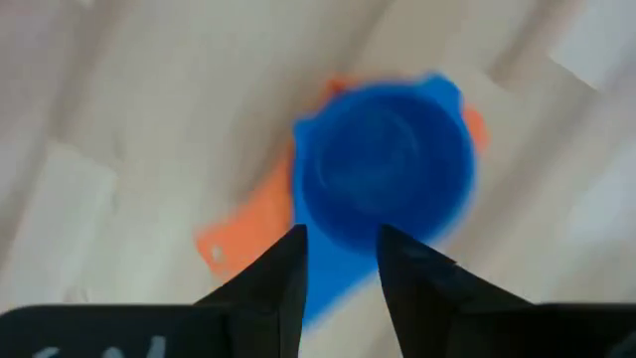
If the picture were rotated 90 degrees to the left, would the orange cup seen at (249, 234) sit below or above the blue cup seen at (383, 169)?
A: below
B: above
A
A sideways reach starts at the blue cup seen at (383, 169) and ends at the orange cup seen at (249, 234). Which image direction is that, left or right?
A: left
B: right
A
